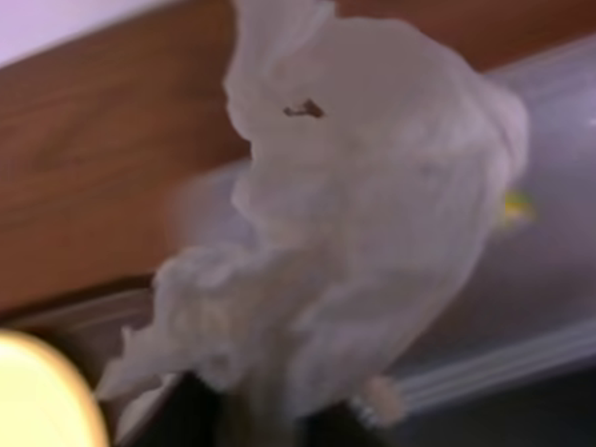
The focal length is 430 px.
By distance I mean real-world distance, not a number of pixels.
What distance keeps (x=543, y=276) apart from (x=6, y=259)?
1.266 feet

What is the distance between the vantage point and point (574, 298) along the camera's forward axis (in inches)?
11.75

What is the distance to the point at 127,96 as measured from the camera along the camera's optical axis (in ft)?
1.13

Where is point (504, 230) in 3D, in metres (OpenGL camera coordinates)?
(0.137, -0.005, -0.309)

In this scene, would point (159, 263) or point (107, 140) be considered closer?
point (159, 263)

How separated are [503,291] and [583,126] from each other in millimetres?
132

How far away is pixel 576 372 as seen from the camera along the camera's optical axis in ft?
0.95

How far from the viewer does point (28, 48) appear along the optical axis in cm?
35.0

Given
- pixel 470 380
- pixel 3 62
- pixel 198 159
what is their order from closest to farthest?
pixel 470 380 → pixel 198 159 → pixel 3 62

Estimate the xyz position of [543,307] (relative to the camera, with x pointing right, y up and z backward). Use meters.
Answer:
(0.156, -0.054, -0.297)

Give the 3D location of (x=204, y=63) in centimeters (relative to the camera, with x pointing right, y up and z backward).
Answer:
(-7.8, 13.2, -35.1)

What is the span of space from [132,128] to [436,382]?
28.9 cm

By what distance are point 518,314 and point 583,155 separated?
0.12 metres

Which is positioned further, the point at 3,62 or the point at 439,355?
the point at 3,62

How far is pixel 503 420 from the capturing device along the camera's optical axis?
281 millimetres

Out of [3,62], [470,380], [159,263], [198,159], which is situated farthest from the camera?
[3,62]

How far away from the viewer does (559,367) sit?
0.29m

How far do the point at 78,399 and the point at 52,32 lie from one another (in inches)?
11.73

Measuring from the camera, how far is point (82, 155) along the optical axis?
33.2 centimetres

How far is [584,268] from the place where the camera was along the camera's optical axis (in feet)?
0.99

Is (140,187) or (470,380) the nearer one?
(470,380)

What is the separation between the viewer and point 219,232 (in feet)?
1.03

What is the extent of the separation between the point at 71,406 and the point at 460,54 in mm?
379
